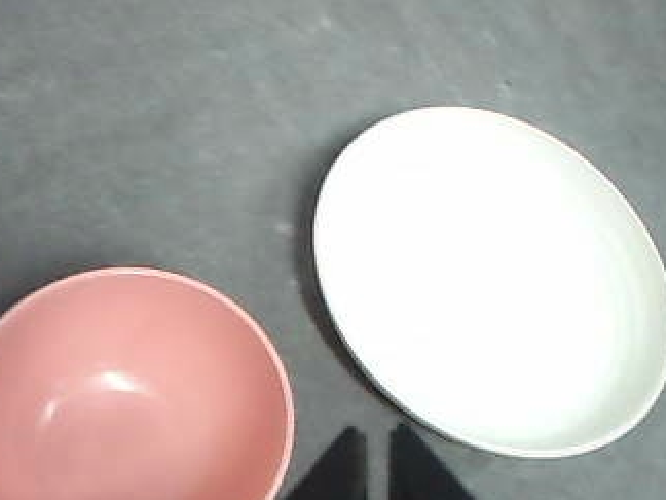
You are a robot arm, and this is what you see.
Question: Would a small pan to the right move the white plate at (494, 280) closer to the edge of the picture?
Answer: no

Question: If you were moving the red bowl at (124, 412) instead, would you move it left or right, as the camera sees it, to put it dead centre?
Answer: right

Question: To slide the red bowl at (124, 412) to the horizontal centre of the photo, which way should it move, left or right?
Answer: right

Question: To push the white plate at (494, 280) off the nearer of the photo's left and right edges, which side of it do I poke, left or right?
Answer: left

